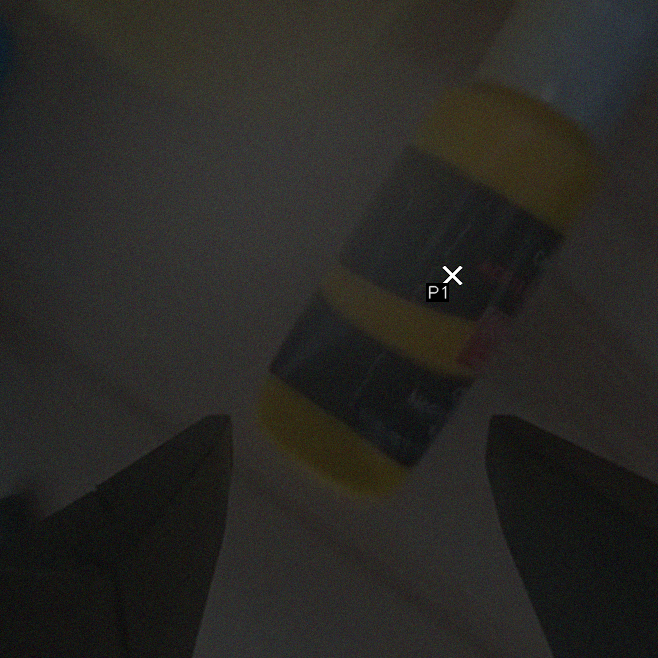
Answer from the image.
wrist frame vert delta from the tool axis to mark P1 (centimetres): up: 3.0
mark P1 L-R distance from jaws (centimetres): right: 1.5
